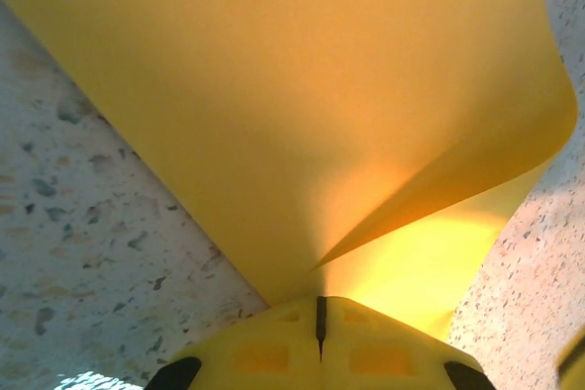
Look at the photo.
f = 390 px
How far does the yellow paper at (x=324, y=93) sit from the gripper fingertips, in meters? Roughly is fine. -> ~0.05 m
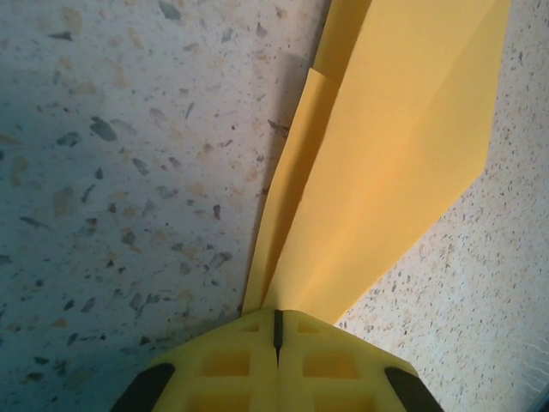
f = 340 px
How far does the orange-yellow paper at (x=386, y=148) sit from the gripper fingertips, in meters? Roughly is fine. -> ~0.07 m
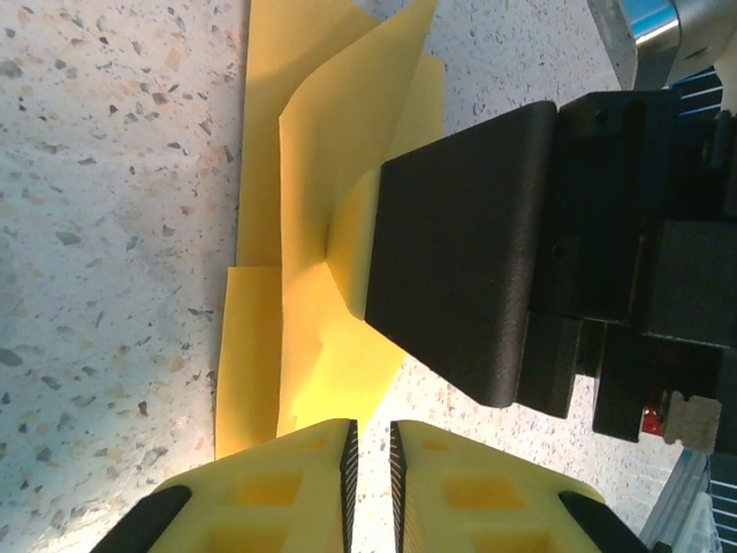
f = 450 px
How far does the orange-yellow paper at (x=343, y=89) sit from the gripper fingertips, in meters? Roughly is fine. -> ~0.11 m
